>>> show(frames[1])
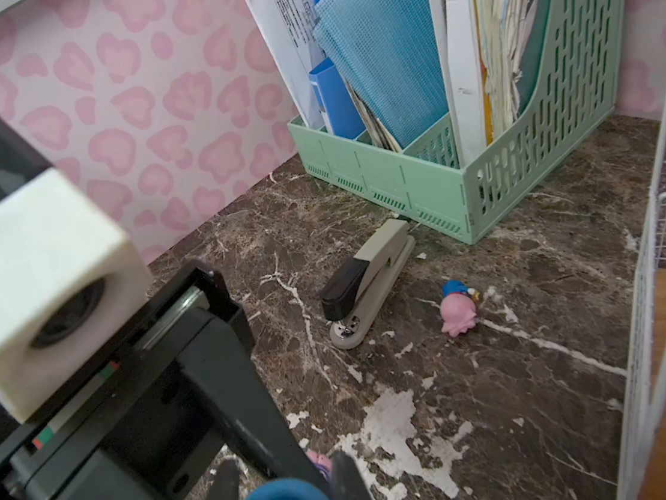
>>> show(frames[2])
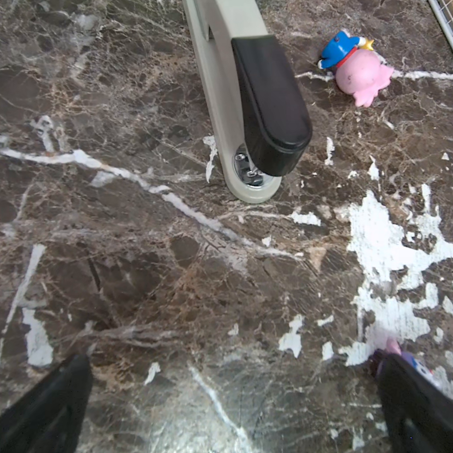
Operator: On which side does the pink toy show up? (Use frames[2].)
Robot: Right
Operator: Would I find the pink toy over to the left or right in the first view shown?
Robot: Right
